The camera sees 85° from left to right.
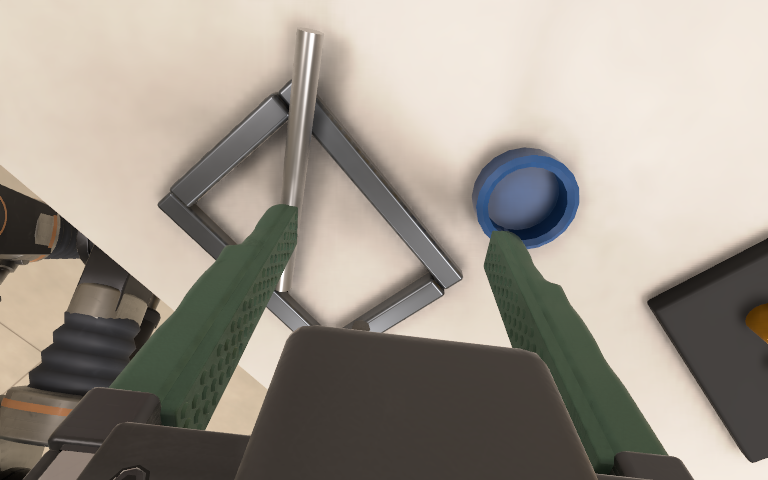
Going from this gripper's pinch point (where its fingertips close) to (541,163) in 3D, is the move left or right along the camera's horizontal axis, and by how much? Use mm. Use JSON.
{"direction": "right", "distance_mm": 61}

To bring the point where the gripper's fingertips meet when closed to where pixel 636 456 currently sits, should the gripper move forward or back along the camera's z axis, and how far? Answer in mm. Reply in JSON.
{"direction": "back", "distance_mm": 93}

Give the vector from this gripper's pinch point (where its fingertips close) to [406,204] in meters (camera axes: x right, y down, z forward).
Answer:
(0.007, -0.015, 0.026)

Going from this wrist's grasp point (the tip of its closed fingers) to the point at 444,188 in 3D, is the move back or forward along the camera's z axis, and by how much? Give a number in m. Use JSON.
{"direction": "forward", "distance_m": 0.025}

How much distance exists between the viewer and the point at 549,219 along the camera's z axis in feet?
0.63

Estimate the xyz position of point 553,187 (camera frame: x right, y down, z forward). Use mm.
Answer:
(76, -24, 190)

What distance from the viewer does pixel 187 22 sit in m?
0.17

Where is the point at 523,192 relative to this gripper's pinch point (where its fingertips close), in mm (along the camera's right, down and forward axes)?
(60, -20, 23)

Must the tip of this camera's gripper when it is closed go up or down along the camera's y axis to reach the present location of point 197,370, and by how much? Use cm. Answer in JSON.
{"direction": "down", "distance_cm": 2.7}

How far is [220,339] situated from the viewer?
9.3cm

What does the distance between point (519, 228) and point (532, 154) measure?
4.0 centimetres

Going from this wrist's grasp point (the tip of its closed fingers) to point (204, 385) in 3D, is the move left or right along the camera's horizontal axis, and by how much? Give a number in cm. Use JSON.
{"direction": "left", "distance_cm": 4.1}

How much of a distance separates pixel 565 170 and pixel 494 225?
0.123 ft

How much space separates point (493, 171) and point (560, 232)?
4.2cm

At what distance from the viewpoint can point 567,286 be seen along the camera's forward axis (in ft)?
0.70

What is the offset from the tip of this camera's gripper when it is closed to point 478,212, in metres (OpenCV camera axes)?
(0.038, -0.011, 0.016)

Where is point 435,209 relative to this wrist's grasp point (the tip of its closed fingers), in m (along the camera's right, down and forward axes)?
(0.021, -0.013, 0.030)

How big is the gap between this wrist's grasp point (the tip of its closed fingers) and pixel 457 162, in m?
0.05

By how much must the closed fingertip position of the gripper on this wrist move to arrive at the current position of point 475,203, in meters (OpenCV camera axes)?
(0.037, -0.015, 0.017)

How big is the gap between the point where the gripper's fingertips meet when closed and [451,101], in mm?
63
